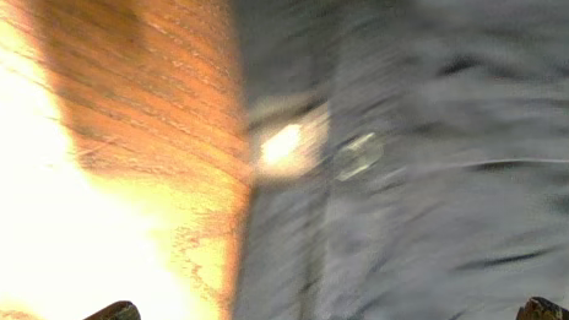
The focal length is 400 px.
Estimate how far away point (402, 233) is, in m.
0.255
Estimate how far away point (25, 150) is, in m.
0.144
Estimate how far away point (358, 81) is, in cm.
20.1
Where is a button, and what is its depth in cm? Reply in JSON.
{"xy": [358, 155], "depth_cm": 21.7}
